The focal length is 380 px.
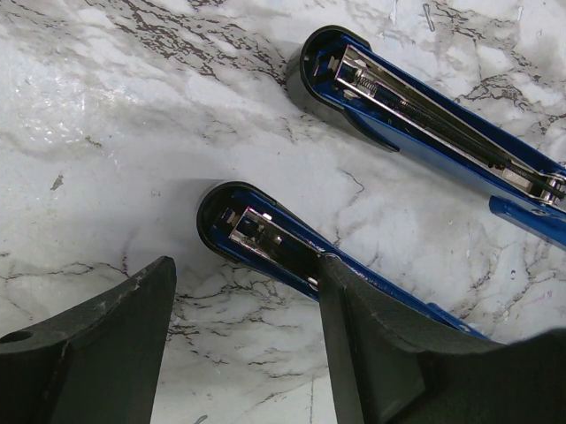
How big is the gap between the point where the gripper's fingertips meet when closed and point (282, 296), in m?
0.036

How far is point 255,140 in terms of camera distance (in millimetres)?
158

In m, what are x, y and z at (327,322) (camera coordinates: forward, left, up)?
(0.129, -0.015, -0.037)

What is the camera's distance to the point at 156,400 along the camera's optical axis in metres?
0.164

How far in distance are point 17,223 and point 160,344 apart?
0.225ft

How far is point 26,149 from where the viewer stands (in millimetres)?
129

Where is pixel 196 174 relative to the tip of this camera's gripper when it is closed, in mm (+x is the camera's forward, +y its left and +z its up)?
(4, 21, 35)

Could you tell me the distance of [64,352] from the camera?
0.062 m

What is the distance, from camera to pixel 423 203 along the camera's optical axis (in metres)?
0.196

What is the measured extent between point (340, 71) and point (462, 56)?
0.087 metres

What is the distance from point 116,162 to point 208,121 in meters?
0.038

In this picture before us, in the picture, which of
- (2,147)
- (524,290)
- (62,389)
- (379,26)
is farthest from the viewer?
(524,290)

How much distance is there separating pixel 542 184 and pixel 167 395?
0.203m

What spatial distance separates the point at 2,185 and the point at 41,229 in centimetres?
1.9

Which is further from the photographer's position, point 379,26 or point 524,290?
point 524,290

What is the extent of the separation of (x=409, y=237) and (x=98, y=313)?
0.507 ft

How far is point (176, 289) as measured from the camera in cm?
15.8

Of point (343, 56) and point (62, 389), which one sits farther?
point (343, 56)

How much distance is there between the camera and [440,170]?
0.642 feet

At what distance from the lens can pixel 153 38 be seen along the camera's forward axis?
13.7 cm

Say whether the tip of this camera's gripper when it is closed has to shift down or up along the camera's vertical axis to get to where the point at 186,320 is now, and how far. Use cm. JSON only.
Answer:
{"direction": "down", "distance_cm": 2.6}

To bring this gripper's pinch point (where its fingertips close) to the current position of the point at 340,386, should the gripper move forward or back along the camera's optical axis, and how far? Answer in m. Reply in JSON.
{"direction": "back", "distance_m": 0.039}

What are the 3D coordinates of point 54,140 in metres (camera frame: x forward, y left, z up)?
(0.132, 0.081, 0.026)

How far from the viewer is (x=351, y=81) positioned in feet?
0.461

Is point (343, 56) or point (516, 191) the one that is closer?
point (343, 56)

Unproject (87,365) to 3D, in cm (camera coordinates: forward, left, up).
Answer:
(7.0, 3.7, -2.9)

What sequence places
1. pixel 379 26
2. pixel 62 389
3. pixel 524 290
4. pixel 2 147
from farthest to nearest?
1. pixel 524 290
2. pixel 379 26
3. pixel 2 147
4. pixel 62 389
